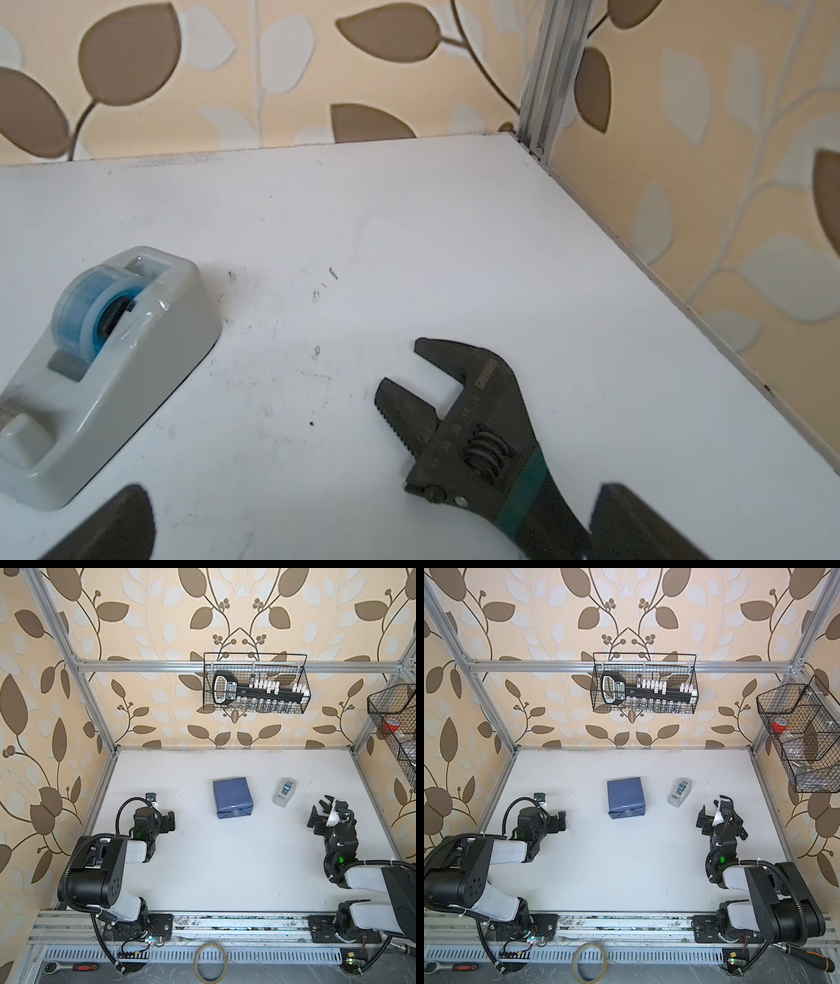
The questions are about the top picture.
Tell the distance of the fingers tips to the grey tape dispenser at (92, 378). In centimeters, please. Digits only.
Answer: 17
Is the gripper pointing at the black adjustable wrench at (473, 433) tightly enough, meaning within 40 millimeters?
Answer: Nope.
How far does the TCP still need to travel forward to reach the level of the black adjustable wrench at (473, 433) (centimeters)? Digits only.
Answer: 9
